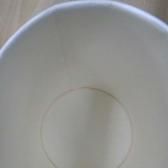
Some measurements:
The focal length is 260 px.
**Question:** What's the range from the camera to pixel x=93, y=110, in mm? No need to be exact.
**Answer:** 113 mm

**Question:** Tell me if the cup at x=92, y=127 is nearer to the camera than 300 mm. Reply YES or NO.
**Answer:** YES

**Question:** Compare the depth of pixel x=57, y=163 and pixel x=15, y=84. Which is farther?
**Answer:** pixel x=57, y=163

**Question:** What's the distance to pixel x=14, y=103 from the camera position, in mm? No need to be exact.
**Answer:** 87 mm

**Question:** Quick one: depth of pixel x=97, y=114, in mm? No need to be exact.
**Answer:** 114 mm

